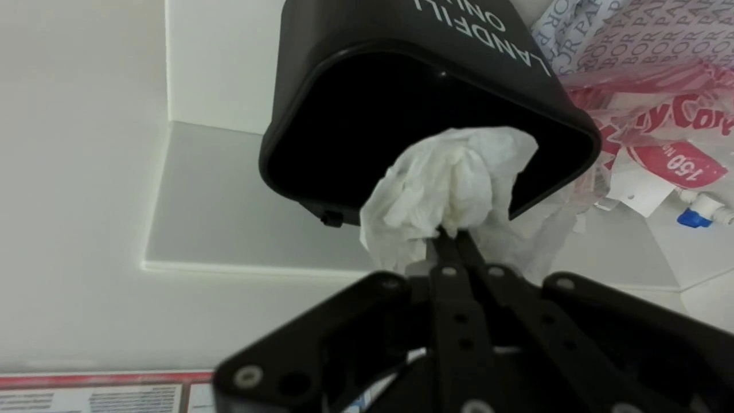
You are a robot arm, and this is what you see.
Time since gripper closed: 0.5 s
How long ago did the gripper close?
The gripper closed 0.5 s ago.

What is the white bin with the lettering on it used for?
The bin is black; it's labelled for landfill only.

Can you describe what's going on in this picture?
A black gripper is holding a crumpled white tissue at the mouth of a black bin marked for landfill. The bin rests against pale surfaces, with clear and red printed plastic packaging off to the right. Part of a printed sheet with a red strip shows at the lower left.

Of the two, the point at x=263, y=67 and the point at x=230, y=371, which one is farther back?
The point at x=263, y=67.

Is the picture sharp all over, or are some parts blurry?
Somewhat soft, with some blurry parts.

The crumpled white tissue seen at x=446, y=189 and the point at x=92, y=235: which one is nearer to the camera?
The crumpled white tissue seen at x=446, y=189.

